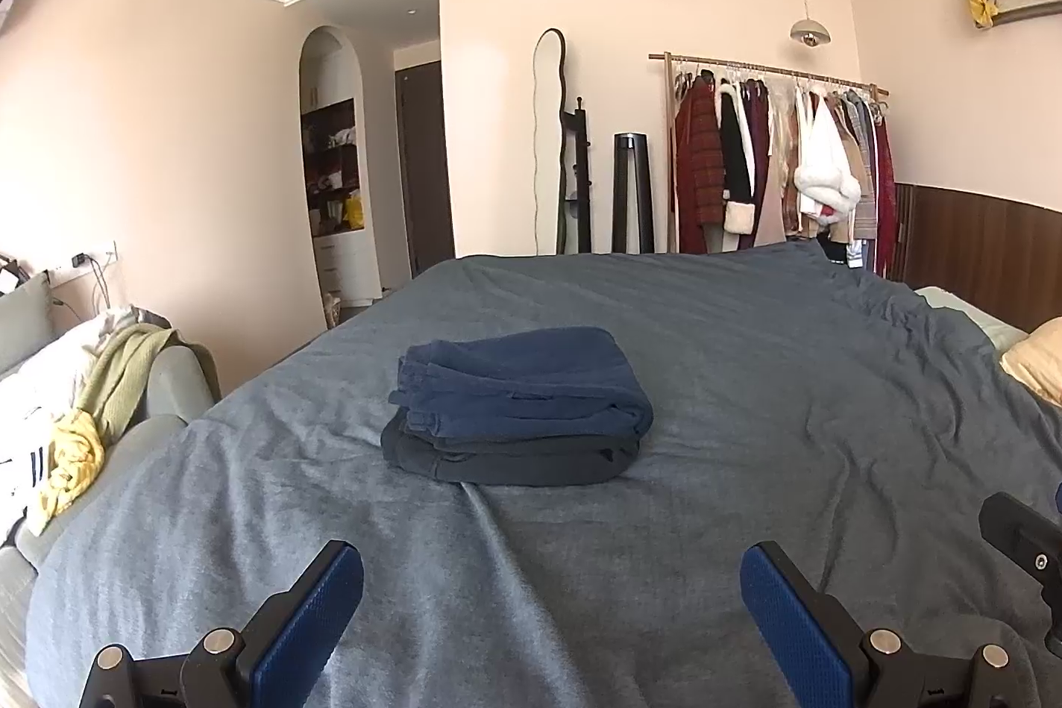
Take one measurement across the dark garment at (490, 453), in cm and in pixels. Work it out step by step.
Real span ≈ 26.4 cm
Endpoints: (381, 440), (624, 470)
Span in pixels = √((624 − 381)² + (470 − 440)²) = 245 px
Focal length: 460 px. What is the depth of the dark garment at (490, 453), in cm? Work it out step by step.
Depth = focal length × real span ÷ span in pixels = 460 × 26.4 ÷ 245 = 49.6 cm
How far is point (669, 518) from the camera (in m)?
0.396
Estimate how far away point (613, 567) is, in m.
0.345
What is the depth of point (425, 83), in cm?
285.0
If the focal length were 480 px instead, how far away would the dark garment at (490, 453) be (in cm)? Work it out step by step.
Depth = focal length × real span ÷ span in pixels = 480 × 26.4 ÷ 245 = 51.7 cm
